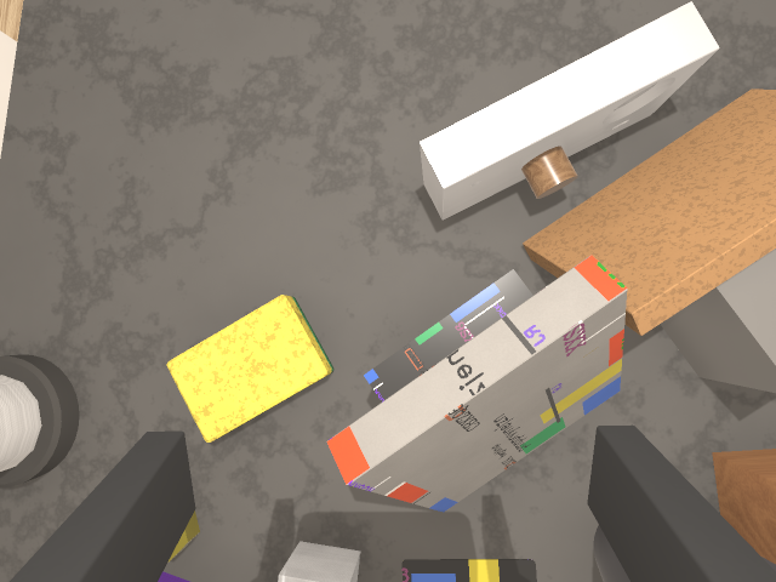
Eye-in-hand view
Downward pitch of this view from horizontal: 83°
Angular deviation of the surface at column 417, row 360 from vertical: 90°
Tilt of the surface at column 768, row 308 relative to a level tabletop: 0°
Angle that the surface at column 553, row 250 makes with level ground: 59°
